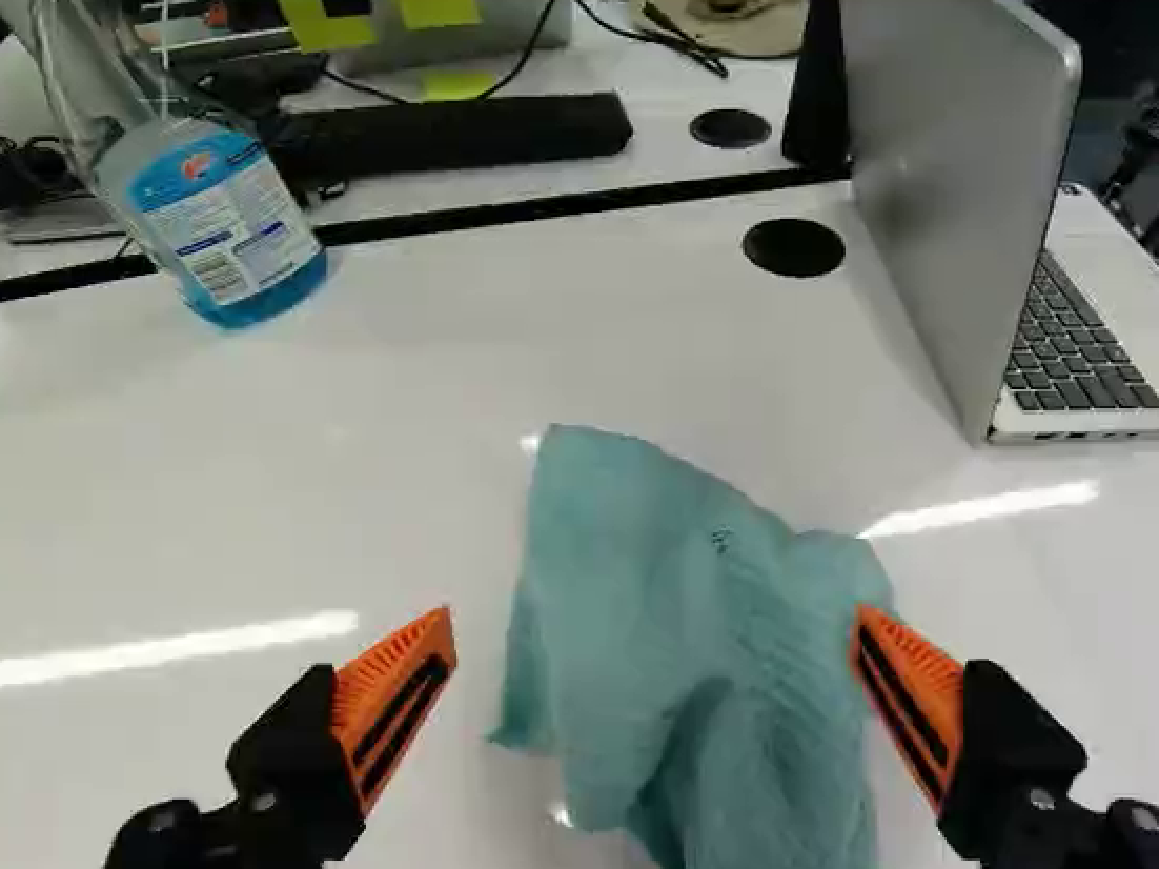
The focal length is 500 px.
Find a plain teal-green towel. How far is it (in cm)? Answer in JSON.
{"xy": [701, 678], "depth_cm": 18.4}
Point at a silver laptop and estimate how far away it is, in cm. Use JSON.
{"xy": [966, 175], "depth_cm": 24.5}
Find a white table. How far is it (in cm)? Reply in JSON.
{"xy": [207, 472], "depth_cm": 32.4}
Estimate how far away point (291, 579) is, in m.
0.285
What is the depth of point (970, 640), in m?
0.262
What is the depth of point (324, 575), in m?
0.286
